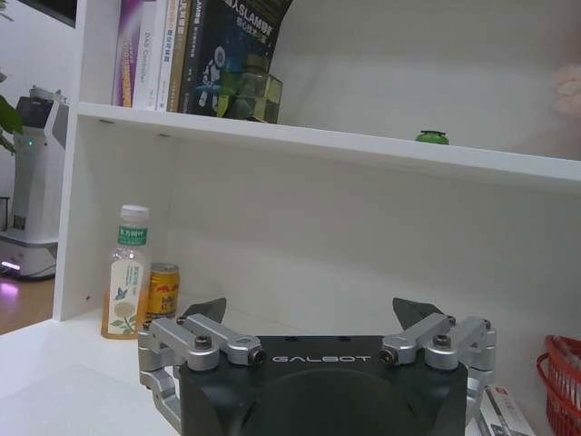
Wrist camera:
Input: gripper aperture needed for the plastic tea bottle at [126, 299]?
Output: 5 centimeters
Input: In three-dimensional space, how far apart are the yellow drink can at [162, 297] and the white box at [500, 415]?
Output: 53 centimeters
